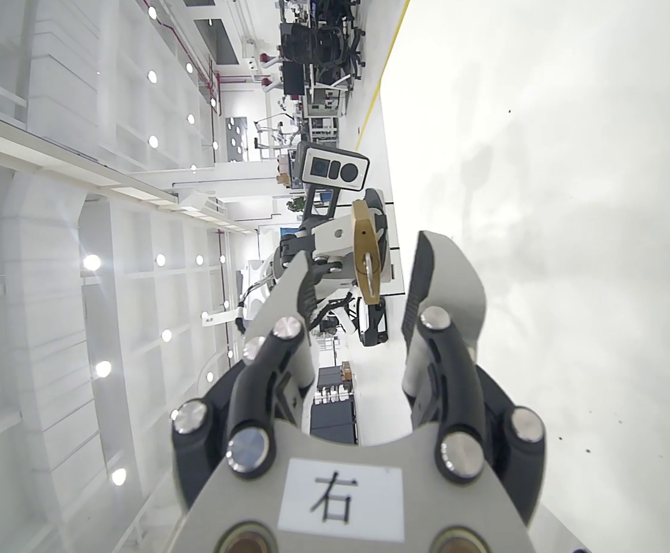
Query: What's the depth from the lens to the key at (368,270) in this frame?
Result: approximately 0.5 feet
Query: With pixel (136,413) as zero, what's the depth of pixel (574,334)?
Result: approximately -11.9 feet
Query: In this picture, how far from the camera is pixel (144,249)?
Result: approximately 13.7 feet
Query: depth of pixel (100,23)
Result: approximately 10.0 feet
